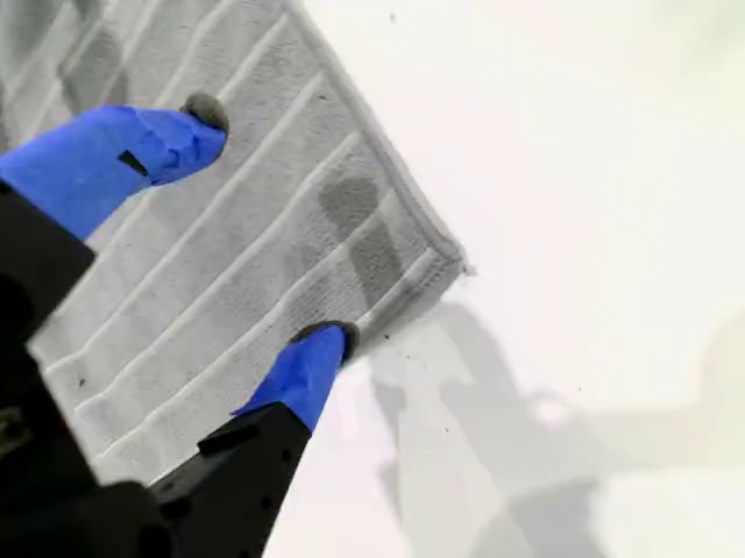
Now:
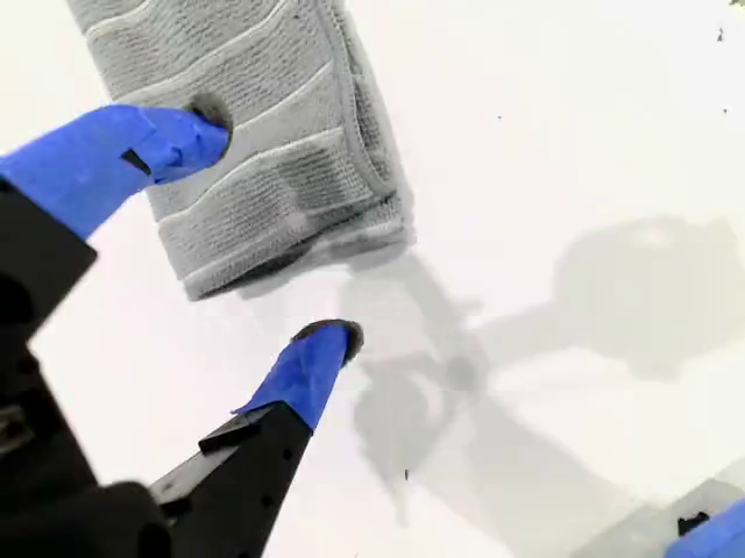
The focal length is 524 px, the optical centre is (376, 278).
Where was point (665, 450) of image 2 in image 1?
out of view
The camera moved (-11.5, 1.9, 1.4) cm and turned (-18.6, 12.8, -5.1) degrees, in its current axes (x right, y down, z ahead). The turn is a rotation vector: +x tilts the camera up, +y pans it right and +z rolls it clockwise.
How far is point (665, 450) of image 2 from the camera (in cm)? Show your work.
In image 1: out of view, so can't triangulate
Depth ≈ 16.4 cm
